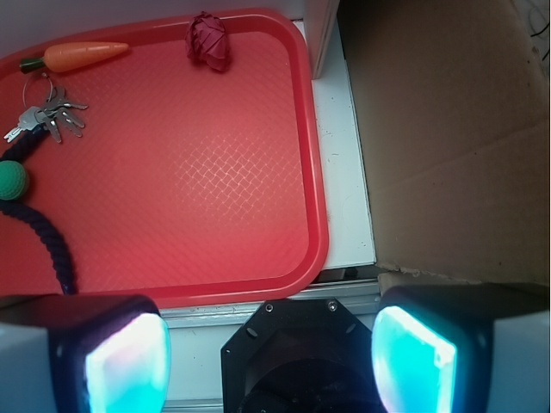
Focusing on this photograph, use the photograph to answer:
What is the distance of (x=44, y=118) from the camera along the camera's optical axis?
0.967ft

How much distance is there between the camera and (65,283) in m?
0.277

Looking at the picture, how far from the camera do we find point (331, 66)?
1.009 feet

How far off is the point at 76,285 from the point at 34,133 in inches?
6.73

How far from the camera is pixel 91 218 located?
0.293 m

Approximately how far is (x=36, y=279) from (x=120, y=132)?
0.593ft

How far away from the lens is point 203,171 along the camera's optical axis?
29.7 cm

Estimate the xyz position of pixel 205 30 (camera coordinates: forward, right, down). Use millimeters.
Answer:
(274, -56, -180)

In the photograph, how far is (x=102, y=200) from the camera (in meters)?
0.295

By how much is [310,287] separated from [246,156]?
0.496 ft

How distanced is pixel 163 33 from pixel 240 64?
0.094 m

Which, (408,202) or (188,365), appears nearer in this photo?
(408,202)

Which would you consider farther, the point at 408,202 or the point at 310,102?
the point at 310,102

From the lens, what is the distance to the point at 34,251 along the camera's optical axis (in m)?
0.288

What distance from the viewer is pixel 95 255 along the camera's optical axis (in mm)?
290

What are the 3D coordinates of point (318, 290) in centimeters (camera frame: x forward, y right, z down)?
(28.7, 5.8, 8.1)

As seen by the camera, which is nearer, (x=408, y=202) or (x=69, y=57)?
(x=408, y=202)

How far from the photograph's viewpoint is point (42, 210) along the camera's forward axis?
0.960 ft

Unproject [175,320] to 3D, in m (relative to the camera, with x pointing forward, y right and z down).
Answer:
(0.289, -0.089, 0.113)

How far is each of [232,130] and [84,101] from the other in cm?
17.1

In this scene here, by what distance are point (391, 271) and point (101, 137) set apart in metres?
0.327
